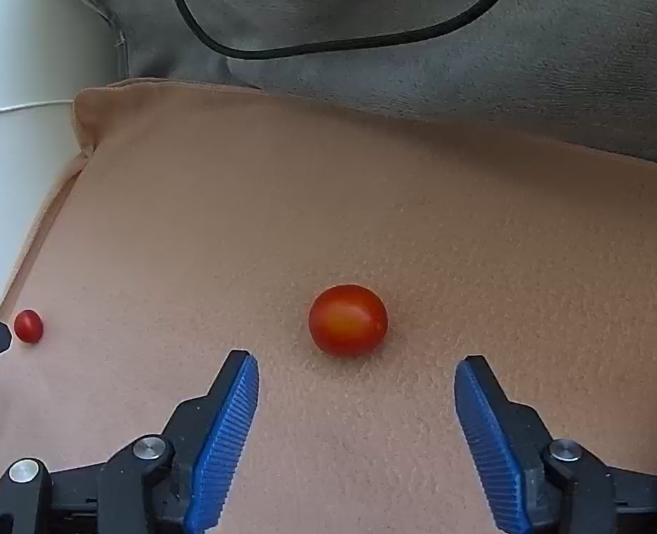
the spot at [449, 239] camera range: 8 inches
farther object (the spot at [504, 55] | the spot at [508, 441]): the spot at [504, 55]
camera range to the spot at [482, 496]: 6 inches
